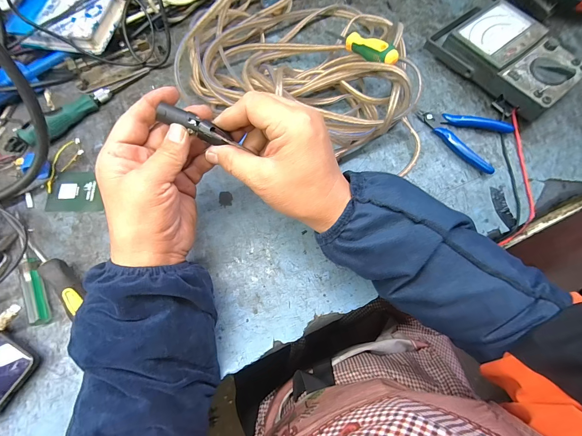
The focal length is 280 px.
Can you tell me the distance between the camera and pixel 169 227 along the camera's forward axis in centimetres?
23.9

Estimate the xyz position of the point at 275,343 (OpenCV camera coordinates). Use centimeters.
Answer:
(-1.7, 13.9, 31.3)

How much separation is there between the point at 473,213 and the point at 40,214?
55.4cm

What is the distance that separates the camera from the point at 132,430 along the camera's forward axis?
0.729ft

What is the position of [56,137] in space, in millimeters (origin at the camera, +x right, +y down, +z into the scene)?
(-316, -109, 382)

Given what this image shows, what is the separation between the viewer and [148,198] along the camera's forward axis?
220mm

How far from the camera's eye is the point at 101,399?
0.223 meters

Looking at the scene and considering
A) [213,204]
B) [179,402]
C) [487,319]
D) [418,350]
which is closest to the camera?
[179,402]

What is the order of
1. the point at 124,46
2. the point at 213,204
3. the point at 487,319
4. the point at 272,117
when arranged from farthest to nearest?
the point at 124,46
the point at 213,204
the point at 487,319
the point at 272,117

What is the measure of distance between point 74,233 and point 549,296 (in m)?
0.518

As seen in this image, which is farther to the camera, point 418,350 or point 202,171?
point 418,350

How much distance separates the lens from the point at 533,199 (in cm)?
36.5

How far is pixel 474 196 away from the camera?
368mm

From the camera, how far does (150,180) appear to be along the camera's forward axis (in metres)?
0.220

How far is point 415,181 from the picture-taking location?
0.375 metres

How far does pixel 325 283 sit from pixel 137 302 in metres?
0.195

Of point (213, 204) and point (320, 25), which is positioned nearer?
point (213, 204)

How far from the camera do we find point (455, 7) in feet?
1.561

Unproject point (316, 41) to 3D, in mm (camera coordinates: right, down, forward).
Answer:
(41, -282, 451)

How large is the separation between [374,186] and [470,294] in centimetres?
13.3

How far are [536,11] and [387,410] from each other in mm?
621

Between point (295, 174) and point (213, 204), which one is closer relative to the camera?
point (295, 174)

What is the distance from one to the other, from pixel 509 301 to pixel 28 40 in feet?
2.226
